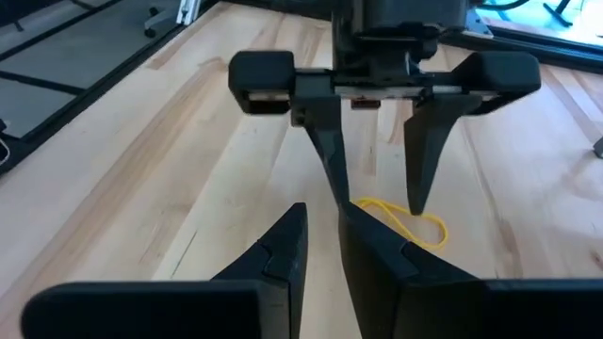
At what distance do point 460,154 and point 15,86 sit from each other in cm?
199.5

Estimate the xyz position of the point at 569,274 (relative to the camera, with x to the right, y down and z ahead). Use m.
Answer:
(0.194, 0.076, 0.219)

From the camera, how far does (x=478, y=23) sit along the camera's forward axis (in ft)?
1.630

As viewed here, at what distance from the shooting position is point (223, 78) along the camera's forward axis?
1.145ft

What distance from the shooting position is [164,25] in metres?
0.425

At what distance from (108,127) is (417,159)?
0.259 metres

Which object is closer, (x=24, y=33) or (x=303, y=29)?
(x=303, y=29)

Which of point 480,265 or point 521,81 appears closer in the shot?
point 521,81

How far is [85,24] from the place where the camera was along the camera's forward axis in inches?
79.63

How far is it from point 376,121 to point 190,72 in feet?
0.703

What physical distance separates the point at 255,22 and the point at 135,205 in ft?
1.181

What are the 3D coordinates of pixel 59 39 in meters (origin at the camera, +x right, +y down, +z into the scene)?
(-1.466, -0.796, 1.857)

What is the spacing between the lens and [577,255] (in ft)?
0.760

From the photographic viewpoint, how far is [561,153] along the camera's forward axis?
12.57 inches

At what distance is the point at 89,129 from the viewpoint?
26.8 cm

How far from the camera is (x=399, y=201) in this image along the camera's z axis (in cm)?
25.0

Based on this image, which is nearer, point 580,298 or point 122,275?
point 580,298
